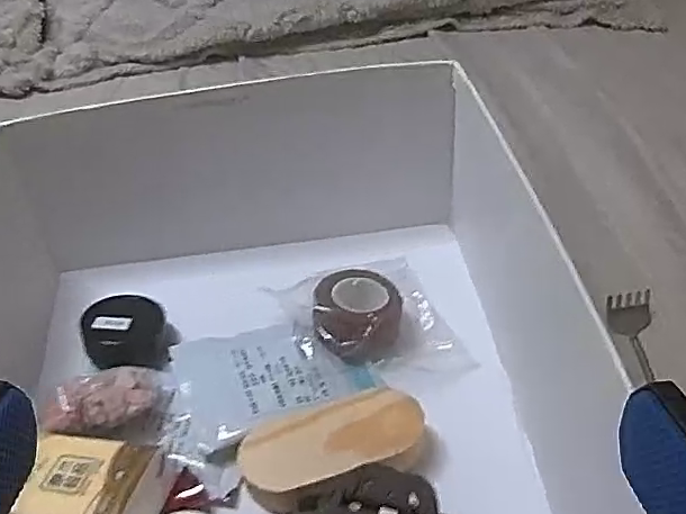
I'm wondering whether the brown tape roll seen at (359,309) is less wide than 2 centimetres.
nope
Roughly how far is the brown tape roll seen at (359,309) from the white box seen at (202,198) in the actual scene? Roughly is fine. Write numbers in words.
twelve centimetres
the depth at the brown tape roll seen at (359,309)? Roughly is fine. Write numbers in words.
thirty-four centimetres
